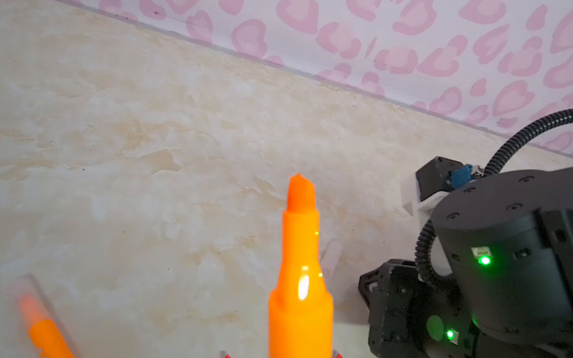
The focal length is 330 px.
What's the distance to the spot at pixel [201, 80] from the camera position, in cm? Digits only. 45.7
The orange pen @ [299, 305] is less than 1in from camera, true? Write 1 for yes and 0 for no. 0
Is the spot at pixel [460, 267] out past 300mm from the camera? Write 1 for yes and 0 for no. 0
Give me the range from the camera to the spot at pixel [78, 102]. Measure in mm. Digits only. 372
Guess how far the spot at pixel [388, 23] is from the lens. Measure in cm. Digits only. 52.2
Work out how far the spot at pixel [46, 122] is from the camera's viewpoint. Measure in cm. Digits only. 34.5
